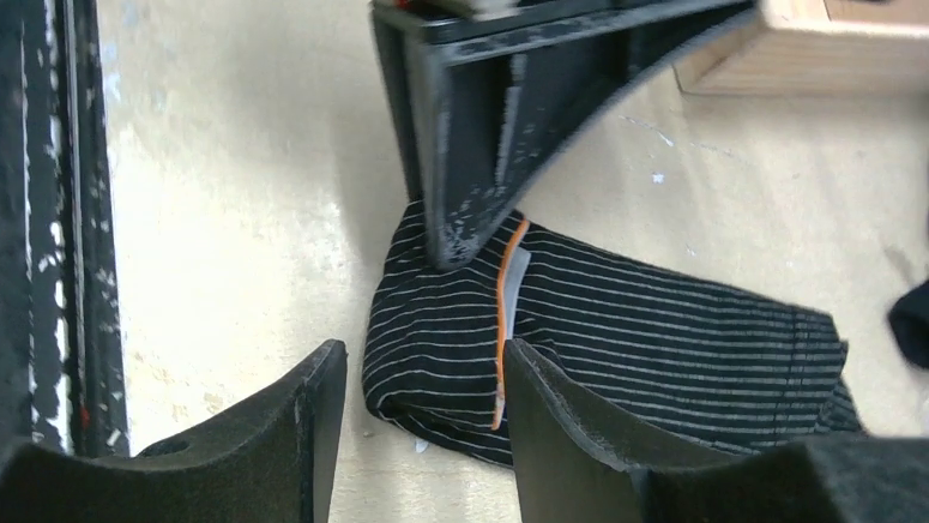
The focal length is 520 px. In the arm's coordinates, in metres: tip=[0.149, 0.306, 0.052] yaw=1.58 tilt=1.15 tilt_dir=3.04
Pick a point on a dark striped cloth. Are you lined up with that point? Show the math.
Dark striped cloth: pixel (715, 359)
Spot straight below the gripper: (407, 360)
Gap right in the picture: about 0.134 m
Gap up in the picture: about 0.005 m
Picture right, in the arm's axes = (cos(yaw), sin(yaw)) = (cos(1.58), sin(1.58)) = (-0.009, 1.000)
Picture up, in the arm's axes = (-sin(yaw), cos(yaw)) = (-1.000, -0.009)
Move = gap right * picture right + gap up * picture up = 0.134 * (-0.009, 1.000) + 0.005 * (-1.000, -0.009) = (-0.006, 0.134) m
New position = tip + move = (0.149, 0.306) + (-0.006, 0.134) = (0.143, 0.440) m
Length of the move = sqrt((-0.006)^2 + 0.134^2) = 0.134 m
Lined up (within 0.02 m)? 0.134 >= 0.02, so no
